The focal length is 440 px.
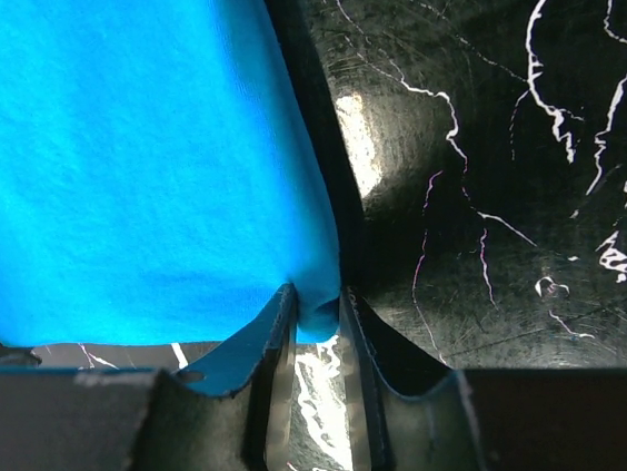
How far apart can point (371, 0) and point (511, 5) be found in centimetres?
3.2

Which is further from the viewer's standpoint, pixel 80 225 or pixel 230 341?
pixel 80 225

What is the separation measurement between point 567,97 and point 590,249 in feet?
0.13

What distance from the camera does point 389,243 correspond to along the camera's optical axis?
0.14m

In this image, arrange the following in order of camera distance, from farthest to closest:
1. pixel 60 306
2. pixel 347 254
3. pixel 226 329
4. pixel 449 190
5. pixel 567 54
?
pixel 60 306 → pixel 226 329 → pixel 347 254 → pixel 449 190 → pixel 567 54

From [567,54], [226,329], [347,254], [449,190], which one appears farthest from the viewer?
[226,329]

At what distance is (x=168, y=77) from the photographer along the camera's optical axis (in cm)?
12.9

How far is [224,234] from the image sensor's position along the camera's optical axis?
149 millimetres

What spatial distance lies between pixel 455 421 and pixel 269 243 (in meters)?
0.10

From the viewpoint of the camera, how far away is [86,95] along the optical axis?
0.14 metres

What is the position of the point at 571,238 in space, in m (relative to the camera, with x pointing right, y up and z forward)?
(0.067, -0.001, 0.110)

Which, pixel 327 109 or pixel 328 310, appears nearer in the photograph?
pixel 327 109

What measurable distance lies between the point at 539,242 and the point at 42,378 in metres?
0.12

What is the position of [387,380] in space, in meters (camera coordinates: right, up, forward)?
(0.012, -0.024, 0.071)

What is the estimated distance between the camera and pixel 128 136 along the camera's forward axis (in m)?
0.15

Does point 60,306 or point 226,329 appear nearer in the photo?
point 226,329

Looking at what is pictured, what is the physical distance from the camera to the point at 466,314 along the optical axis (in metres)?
0.13

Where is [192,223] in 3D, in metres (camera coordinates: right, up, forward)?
(-0.042, 0.004, 0.153)

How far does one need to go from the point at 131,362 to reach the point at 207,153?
155mm

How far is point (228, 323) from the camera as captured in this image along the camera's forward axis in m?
0.17

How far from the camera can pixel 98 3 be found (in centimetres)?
12.6

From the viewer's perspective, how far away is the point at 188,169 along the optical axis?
0.14 metres

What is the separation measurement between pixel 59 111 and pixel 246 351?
0.12 meters
